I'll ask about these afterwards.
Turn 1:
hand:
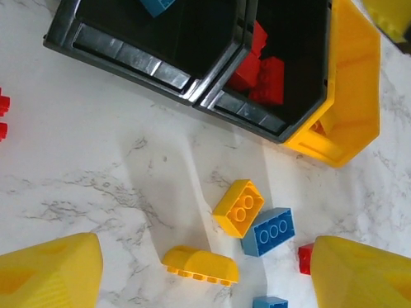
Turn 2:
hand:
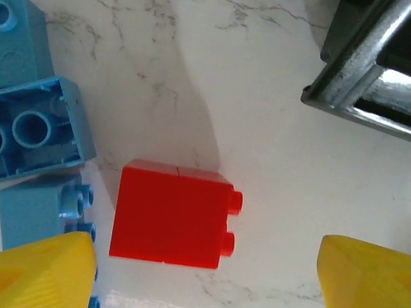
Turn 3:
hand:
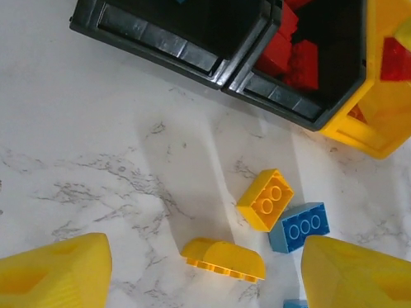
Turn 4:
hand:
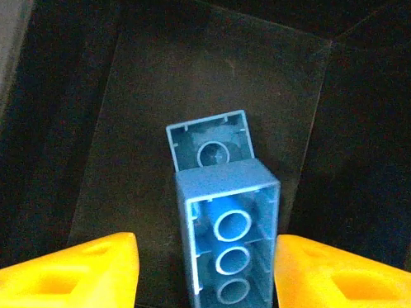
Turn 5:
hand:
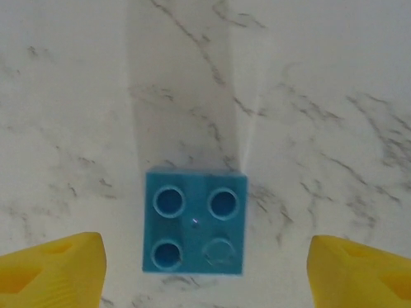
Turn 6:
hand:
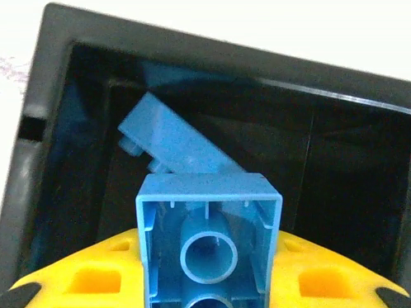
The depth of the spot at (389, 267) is 9.6 cm.
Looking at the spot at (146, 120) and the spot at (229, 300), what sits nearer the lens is the spot at (229, 300).
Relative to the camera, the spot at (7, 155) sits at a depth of 16.1 cm.
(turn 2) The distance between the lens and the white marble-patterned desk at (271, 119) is 14.5 cm.
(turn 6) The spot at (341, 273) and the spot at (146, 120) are 9.1 cm apart.
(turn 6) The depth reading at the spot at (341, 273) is 6.8 cm.
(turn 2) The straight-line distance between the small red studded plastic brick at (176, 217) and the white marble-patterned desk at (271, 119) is 6.3 cm.
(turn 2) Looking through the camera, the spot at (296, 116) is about 14.6 cm away.
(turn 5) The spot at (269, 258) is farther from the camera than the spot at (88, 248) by 3.9 cm.
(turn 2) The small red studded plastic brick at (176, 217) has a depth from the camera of 11.2 cm.
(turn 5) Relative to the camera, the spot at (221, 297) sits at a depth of 12.2 cm.
